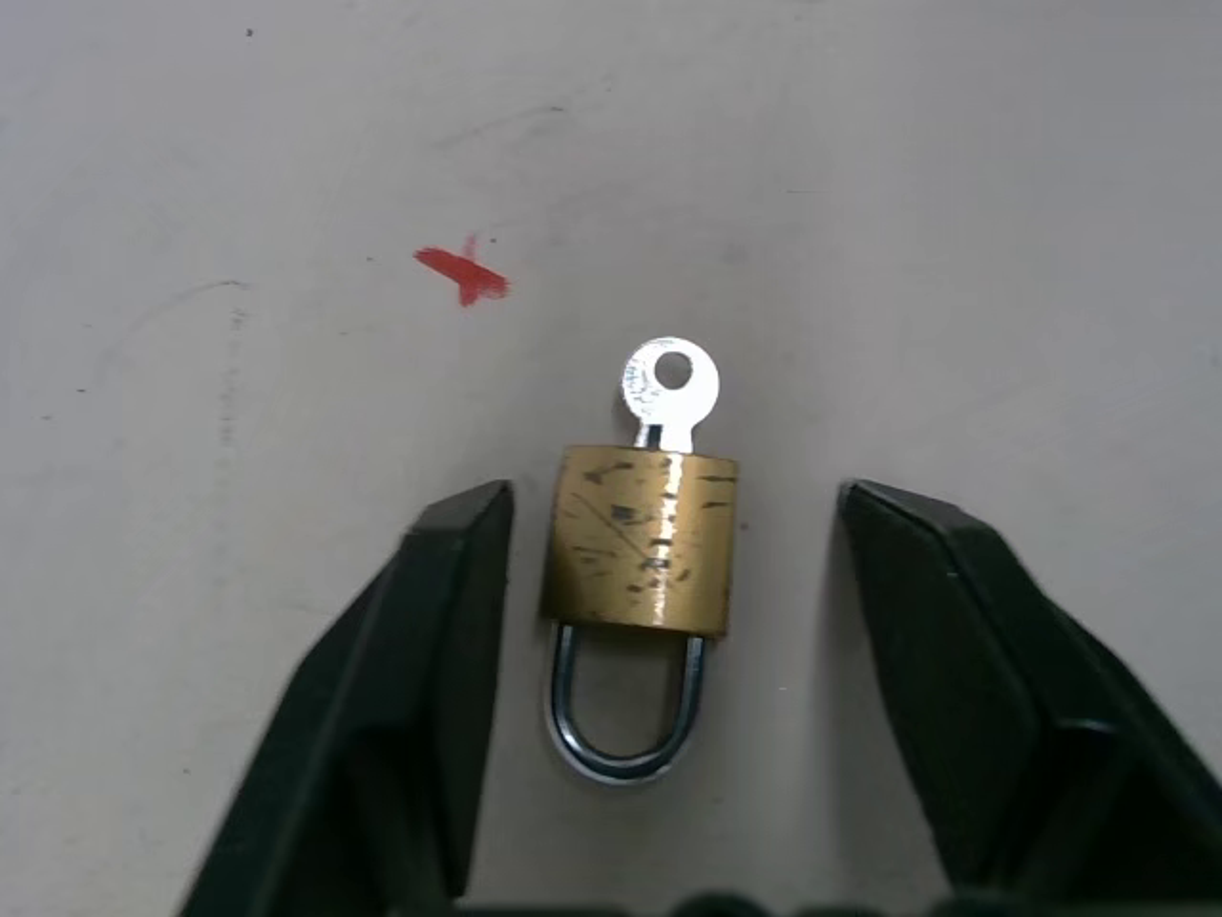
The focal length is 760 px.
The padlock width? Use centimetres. 2.3
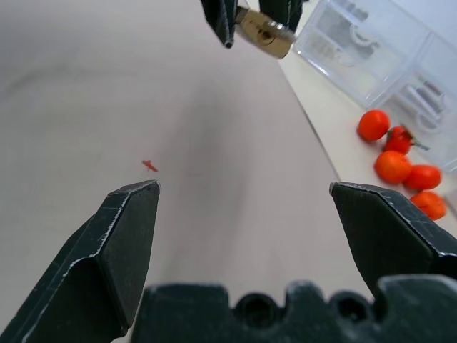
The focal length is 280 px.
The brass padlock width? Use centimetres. 1.2
